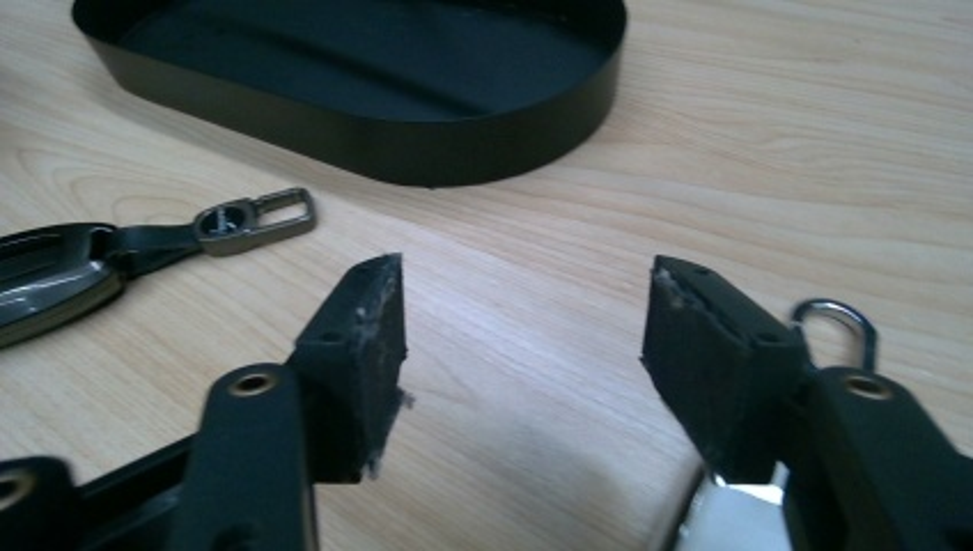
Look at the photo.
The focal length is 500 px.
From the camera's view, does putting your hand on the left side of the metal buckle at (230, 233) and pushing move the metal buckle toward the black key fob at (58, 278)?
No
If x runs from the photo's left edge rightward, is the metal buckle's x minus the black key fob's x positive?
Yes
